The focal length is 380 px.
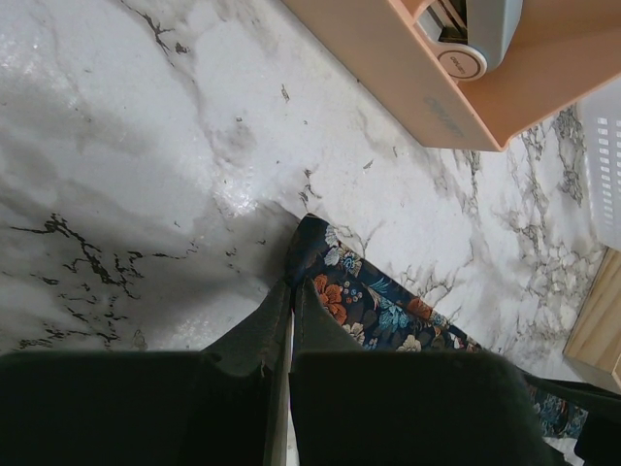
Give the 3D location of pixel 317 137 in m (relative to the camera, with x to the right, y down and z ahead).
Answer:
(0.002, -0.042, 0.160)

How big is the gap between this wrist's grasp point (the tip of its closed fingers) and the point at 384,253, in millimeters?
72

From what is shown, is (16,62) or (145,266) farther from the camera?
(145,266)

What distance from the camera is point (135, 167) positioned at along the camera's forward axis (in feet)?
0.39

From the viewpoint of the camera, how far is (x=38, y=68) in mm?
100

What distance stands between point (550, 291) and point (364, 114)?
0.31m

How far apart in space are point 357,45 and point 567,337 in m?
0.46

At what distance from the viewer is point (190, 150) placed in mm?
129

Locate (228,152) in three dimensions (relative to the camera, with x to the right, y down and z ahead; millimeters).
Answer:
(-31, -31, 138)

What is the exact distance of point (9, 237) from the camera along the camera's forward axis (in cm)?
10.4

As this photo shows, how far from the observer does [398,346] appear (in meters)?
0.20

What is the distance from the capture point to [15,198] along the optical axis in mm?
103

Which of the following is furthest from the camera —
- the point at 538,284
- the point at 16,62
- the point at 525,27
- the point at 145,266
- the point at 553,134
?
the point at 538,284

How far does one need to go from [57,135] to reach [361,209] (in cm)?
12.5

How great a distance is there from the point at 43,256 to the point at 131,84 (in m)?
0.06

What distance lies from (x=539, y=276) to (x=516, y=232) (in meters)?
0.08

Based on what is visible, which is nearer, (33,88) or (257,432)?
(257,432)

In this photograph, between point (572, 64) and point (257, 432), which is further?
point (572, 64)

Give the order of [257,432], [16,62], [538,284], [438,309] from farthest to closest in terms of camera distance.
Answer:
[538,284] > [438,309] > [16,62] > [257,432]

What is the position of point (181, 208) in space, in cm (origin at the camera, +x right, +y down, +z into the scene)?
(-4.6, -1.0, 13.2)

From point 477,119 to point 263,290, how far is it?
11.4 centimetres

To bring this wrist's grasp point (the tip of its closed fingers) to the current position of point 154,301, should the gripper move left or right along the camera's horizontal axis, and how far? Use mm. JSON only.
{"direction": "left", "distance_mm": 49}

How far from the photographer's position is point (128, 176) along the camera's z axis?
119 millimetres

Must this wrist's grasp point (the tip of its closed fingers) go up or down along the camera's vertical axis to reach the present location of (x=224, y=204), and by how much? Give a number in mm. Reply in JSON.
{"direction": "up", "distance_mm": 31}

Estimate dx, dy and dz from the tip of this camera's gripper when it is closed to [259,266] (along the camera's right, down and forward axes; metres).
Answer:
(-0.016, -0.007, 0.008)

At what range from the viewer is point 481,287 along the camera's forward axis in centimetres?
28.2

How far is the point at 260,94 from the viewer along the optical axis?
5.51 inches
